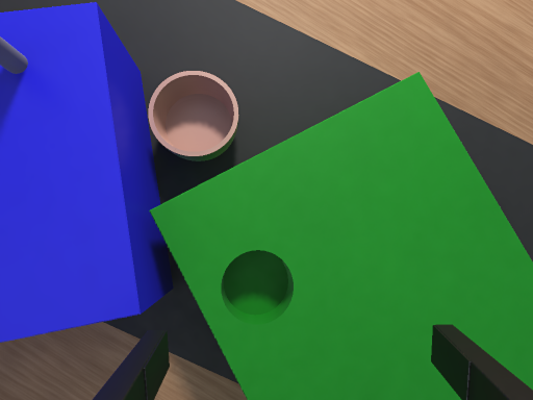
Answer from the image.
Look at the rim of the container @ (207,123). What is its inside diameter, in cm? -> About 4.4 centimeters.
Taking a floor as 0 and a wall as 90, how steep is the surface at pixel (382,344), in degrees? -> About 0 degrees.
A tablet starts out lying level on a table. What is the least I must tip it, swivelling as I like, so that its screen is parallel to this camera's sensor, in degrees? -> About 8 degrees.
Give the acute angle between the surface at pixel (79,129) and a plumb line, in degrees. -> About 90 degrees.
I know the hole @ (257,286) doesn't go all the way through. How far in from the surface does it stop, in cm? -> About 1.7 centimeters.
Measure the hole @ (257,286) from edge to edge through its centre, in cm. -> About 3.4 centimeters.
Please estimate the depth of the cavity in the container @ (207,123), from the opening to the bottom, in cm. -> About 1.9 centimeters.
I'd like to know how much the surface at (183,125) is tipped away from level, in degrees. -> About 0 degrees.
